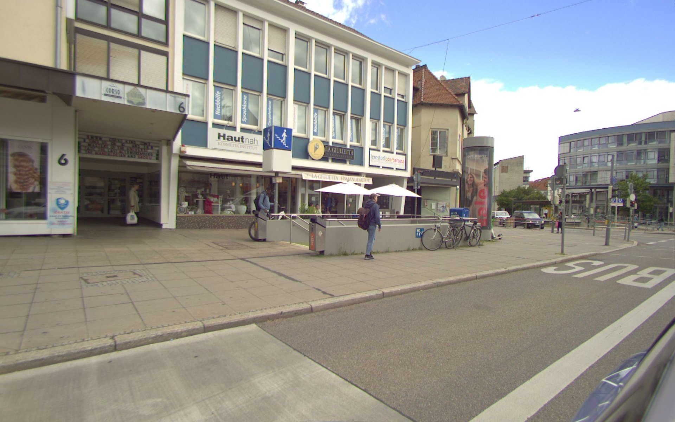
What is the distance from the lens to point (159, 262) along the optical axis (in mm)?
6878

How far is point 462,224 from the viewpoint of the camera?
41.9ft

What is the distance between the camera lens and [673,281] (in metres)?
7.63

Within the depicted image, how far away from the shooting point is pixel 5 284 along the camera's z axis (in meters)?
4.89

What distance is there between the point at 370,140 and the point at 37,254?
52.1 feet

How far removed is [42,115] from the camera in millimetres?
8750

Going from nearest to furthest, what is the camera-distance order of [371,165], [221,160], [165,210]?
[165,210], [221,160], [371,165]

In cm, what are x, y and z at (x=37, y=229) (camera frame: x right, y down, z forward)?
(-742, 54, 875)

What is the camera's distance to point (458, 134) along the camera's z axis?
25.3m

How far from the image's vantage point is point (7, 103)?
835cm

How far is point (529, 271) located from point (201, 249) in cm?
808

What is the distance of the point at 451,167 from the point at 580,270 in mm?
17167

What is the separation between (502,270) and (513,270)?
1.59 feet

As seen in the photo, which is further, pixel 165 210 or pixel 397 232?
pixel 165 210

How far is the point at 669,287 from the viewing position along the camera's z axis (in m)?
7.01

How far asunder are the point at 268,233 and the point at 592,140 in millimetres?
88873

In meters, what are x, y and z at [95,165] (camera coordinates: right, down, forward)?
(-10.08, -1.68, 14.83)

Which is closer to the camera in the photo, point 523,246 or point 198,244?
point 198,244

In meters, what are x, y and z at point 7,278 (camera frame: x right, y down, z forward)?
(-4.83, 1.03, 5.19)

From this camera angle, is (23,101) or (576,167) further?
(576,167)

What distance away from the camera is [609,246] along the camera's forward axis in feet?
50.3

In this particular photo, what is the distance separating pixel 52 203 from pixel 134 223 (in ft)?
16.4

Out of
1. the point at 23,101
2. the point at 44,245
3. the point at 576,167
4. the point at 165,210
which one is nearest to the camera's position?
the point at 44,245
